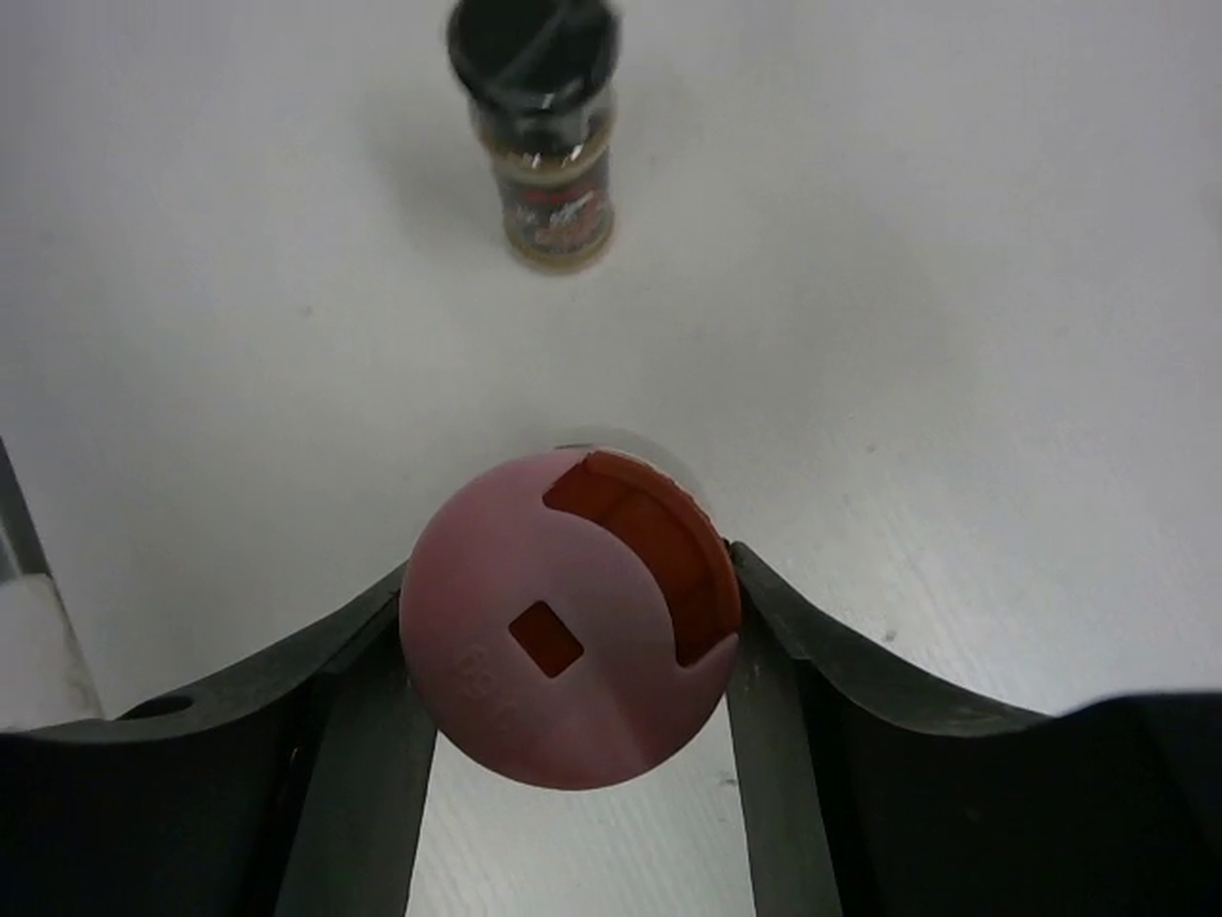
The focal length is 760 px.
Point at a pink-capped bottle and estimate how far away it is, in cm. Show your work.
Pixel: (569, 621)
Edge pixels: (495, 468), (646, 770)
Span in pixels = √((646 - 495)² + (770 - 468)²) = 338 px
Physical span ≈ 4.8 cm
Distance = focal length × physical span / span in pixels = 760 × 4.8 / 338 = 10.8 cm
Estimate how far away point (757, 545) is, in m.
0.256
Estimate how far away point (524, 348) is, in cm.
26.2
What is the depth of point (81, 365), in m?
0.257
